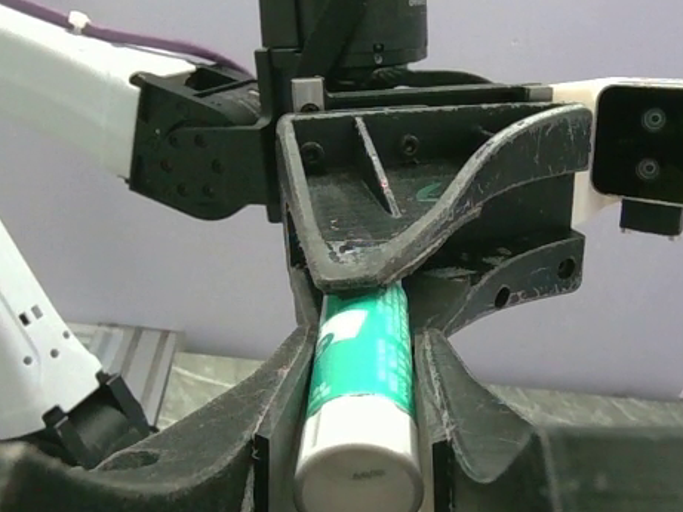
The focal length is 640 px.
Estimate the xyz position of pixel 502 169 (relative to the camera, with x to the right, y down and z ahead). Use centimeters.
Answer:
(4.7, -2.5, 18.5)

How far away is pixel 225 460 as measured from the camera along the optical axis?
0.07 meters

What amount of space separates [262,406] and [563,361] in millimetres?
827

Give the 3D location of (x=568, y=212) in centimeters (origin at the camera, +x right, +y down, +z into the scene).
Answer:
(8.0, -1.5, 22.1)

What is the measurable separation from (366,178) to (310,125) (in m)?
0.02

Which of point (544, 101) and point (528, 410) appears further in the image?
point (528, 410)

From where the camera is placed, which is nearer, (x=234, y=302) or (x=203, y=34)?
(x=203, y=34)

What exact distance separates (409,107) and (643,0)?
56.4 centimetres

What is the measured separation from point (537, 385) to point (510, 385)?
0.04m

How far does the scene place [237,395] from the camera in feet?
0.34

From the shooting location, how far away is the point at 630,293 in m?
0.81

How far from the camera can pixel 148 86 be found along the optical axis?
0.30m

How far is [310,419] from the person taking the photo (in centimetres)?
10.3

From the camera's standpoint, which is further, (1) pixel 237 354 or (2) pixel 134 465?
(1) pixel 237 354

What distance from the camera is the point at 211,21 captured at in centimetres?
64.0

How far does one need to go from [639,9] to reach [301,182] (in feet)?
2.01

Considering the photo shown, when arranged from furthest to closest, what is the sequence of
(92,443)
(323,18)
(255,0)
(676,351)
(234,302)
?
(676,351)
(234,302)
(255,0)
(92,443)
(323,18)

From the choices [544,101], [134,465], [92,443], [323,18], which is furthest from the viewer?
[92,443]

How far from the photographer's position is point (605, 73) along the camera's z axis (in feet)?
2.19

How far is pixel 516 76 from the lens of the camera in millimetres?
664

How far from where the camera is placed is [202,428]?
3.53 inches

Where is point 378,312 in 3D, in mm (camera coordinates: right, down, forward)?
(8, 11, 129)

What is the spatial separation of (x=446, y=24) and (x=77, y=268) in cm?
47.9
